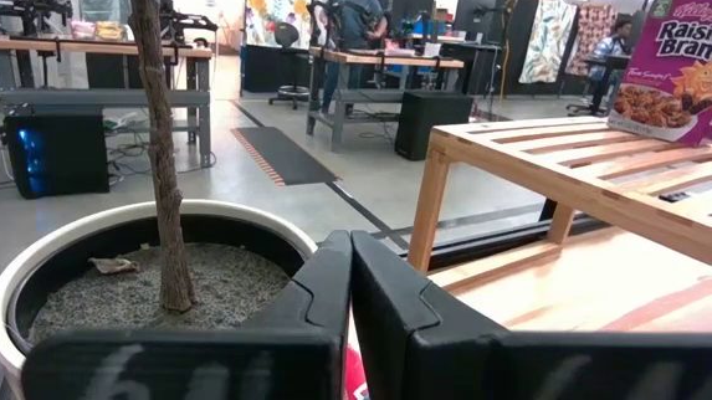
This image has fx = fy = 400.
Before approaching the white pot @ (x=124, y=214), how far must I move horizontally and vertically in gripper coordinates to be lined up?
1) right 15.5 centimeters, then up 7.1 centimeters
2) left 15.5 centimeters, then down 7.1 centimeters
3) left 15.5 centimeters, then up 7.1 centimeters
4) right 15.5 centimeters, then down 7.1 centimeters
2
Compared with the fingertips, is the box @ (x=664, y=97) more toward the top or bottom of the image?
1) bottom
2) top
2
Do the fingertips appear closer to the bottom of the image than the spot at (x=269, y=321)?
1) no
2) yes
1
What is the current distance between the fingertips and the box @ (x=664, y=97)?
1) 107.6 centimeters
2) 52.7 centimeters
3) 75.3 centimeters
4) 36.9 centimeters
4
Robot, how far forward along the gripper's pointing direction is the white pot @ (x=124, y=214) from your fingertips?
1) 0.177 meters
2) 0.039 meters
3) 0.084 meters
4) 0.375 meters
1
